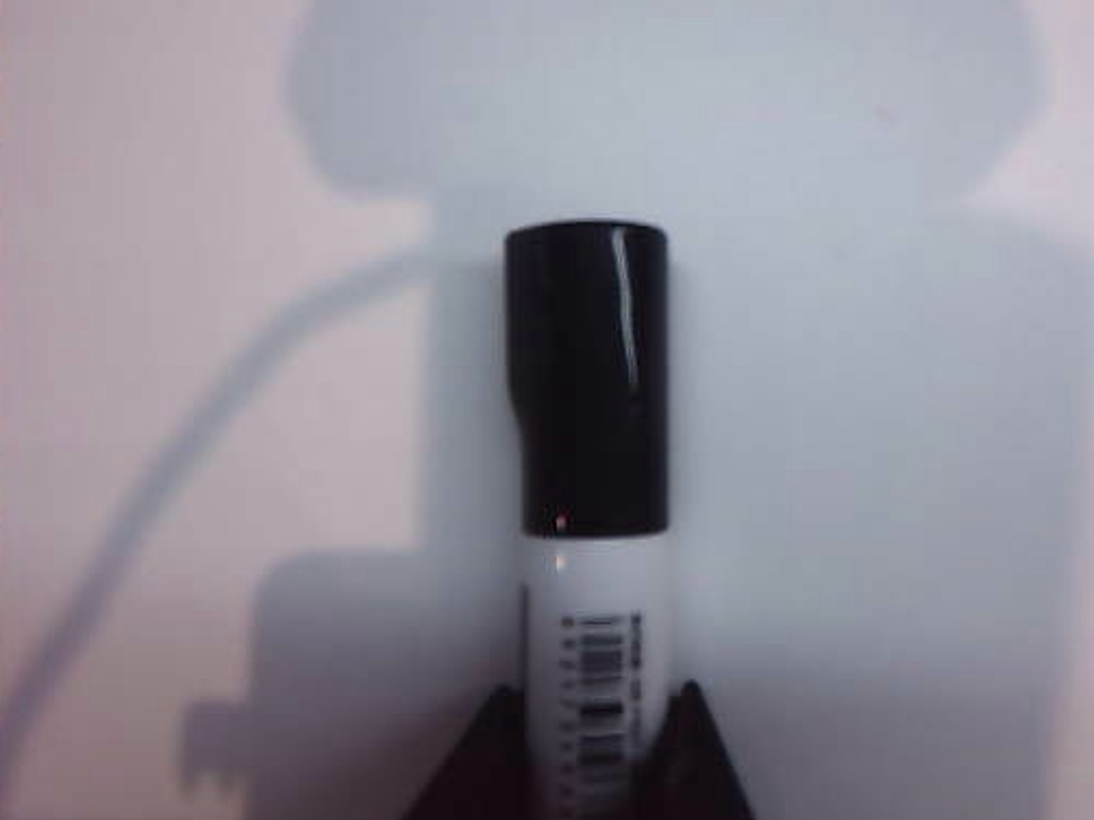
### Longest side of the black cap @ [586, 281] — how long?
About 3.0 cm.

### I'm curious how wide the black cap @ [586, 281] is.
About 1.5 cm.

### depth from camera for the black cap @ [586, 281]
About 9.4 cm.

